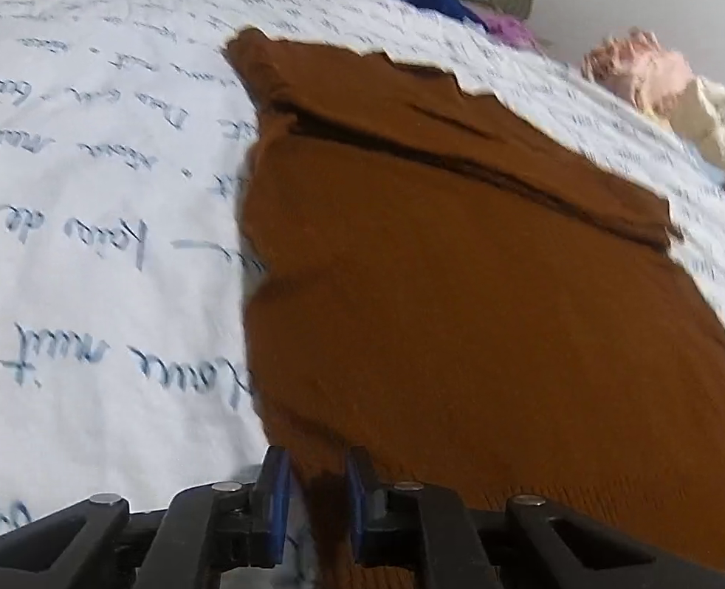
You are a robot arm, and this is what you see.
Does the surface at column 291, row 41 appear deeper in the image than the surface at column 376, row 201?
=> yes
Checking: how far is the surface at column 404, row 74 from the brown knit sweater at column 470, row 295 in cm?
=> 35.9 centimeters
